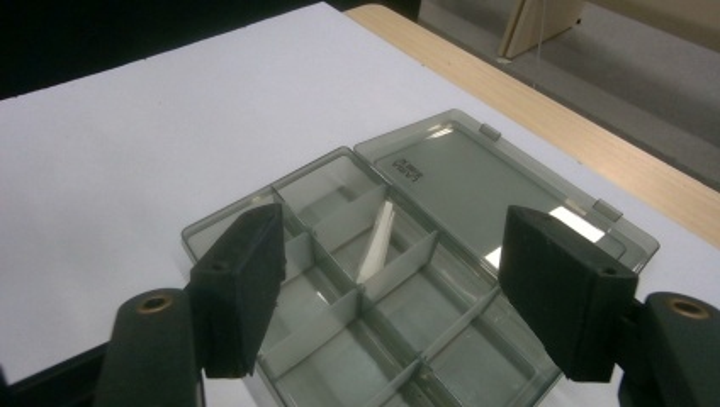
What's the difference between how far the point at x=686, y=48 is and how far the point at x=686, y=209 is from the camera? A rough figure will do.
1.46 m.
Which is closest to the camera between the point at x=362, y=89 and the point at x=331, y=209?
The point at x=331, y=209.
Does the point at x=28, y=346 lie farther from the camera than the point at x=620, y=163? Yes or no?
No.
If I'm looking through this camera, how far away is the point at x=250, y=151? A rough figure will do.
0.33 m.
